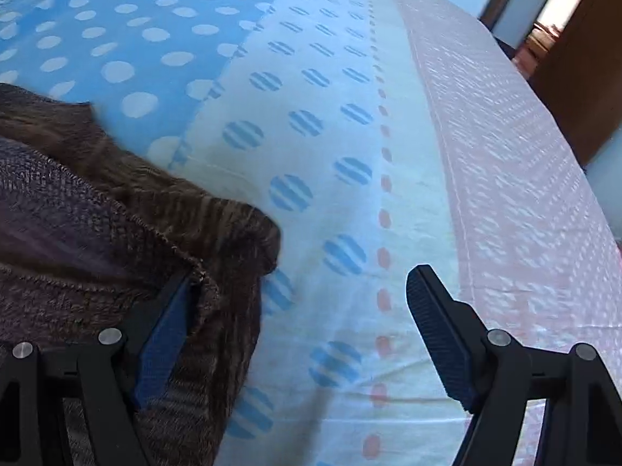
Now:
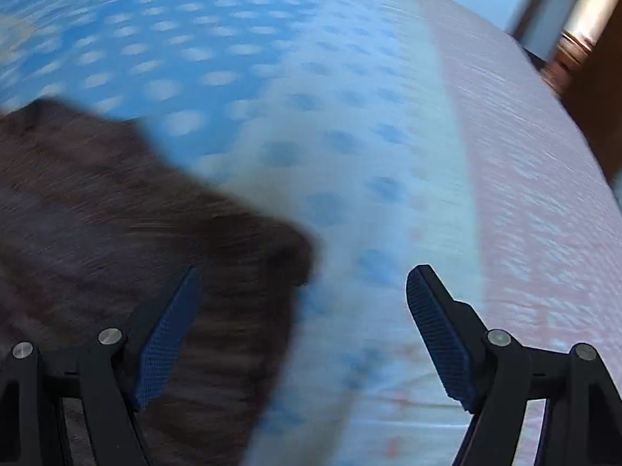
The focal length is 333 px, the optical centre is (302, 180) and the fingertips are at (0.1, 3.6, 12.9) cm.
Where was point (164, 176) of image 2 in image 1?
[120, 160]
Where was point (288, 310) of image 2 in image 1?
[252, 301]
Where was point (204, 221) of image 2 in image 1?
[163, 206]
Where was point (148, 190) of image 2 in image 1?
[104, 175]
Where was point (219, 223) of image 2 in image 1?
[179, 209]
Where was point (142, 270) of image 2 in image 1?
[98, 260]
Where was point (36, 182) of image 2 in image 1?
out of view
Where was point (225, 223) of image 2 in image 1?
[186, 208]
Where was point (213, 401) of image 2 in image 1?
[178, 404]
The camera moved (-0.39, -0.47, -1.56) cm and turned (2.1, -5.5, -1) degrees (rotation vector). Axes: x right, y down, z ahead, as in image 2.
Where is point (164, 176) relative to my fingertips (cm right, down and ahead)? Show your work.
In image 1: (120, 160)
Lens distortion: too large to triangulate
Depth by eye: about 22.5 cm
Right of the camera: about -9.9 cm
Down from the camera: about -0.3 cm
From the fingertips = (right, down, depth) - fingertips = (-9.9, -0.3, 22.5) - (0.1, 3.6, 12.9) = (-10.0, -3.9, 9.6) cm
Between the fingers? no
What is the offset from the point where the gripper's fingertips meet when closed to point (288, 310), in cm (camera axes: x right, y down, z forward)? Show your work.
In image 1: (252, 301)
Lens distortion: small
With the camera's turn undone = (252, 301) rotated by (-2.1, 5.5, 1) degrees = (282, 313)
Parallax in x = 282 - 288 = -6 px, too small to triangulate
Depth by eye: about 18.7 cm
Right of the camera: about -0.8 cm
Down from the camera: about 7.7 cm
From the fingertips = (right, down, depth) - fingertips = (-0.8, 7.7, 18.7) - (0.1, 3.6, 12.9) = (-0.9, 4.1, 5.8) cm
Between the fingers? no
